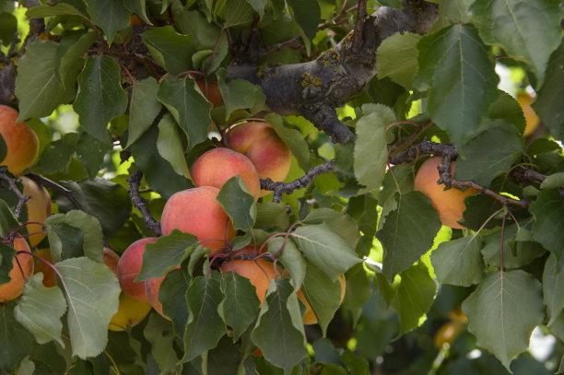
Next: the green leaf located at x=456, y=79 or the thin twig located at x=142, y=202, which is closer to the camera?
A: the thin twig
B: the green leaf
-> B: the green leaf
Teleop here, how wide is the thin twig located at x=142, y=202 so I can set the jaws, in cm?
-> 0.9 cm
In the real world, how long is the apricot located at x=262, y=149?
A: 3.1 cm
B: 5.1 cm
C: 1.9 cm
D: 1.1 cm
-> B: 5.1 cm
